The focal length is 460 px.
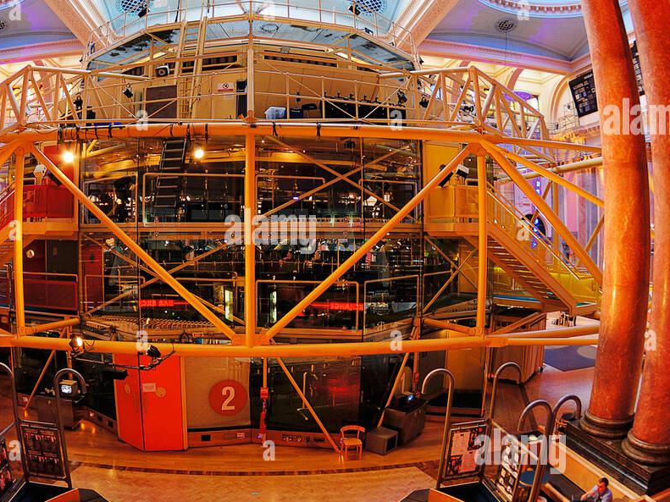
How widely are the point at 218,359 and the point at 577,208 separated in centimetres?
2191

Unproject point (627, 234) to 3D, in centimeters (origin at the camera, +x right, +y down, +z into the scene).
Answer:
(458, -23, 813)

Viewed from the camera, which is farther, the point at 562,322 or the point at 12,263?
the point at 562,322

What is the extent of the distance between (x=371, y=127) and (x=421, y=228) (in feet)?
16.3

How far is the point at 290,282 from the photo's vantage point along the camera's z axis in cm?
1104

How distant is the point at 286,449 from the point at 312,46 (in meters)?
11.6

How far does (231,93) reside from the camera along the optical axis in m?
8.12

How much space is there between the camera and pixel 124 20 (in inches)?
745

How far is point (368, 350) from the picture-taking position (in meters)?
8.08

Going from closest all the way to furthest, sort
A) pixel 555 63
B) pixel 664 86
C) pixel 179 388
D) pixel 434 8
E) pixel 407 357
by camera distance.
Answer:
pixel 664 86 → pixel 179 388 → pixel 407 357 → pixel 434 8 → pixel 555 63

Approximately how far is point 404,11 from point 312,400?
624 inches

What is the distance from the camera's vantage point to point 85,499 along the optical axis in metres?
7.00

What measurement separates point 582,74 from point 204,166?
16.1 meters

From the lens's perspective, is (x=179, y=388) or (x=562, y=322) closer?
(x=179, y=388)

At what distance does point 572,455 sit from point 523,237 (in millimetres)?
6822

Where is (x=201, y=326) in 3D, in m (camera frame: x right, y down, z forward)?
(-3.32, 1.86, 10.79)

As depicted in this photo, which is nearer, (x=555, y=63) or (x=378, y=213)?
(x=378, y=213)

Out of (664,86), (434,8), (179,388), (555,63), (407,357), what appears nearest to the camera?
(664,86)

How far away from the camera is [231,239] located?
36.5 feet

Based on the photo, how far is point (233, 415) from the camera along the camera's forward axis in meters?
11.3

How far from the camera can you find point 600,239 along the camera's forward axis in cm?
2554

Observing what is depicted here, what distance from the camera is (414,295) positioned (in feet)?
42.2

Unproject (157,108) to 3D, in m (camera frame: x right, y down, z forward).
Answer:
(-5.08, -4.00, 12.54)
